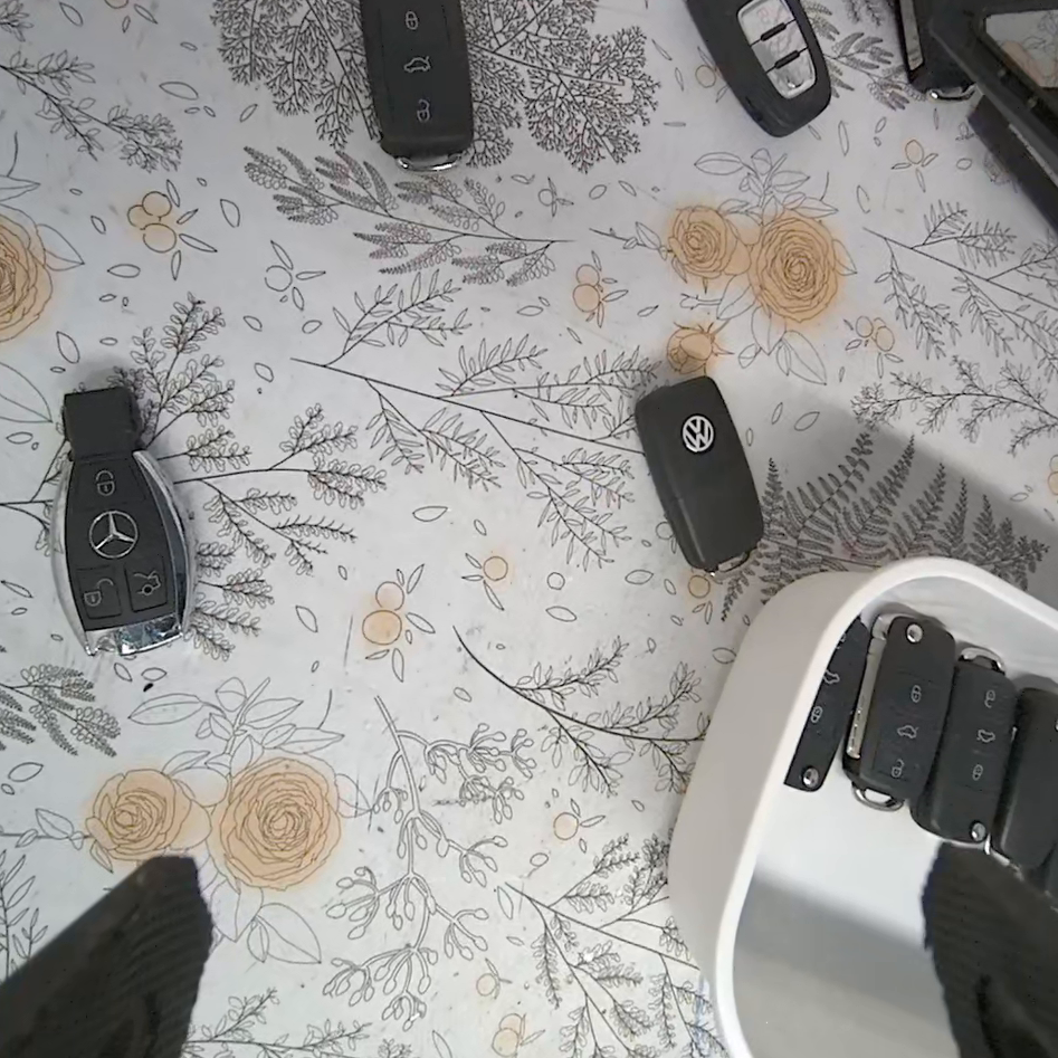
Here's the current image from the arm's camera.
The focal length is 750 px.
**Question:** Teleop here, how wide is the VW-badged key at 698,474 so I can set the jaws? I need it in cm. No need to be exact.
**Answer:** Maybe 3 centimetres.

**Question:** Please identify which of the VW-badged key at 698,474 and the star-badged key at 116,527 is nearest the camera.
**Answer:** The star-badged key is in front.

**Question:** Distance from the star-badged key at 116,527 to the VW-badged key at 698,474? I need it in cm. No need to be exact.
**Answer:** Straight line: 19 centimetres.

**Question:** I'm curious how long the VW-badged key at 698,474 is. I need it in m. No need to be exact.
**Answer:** About 0.07 metres.

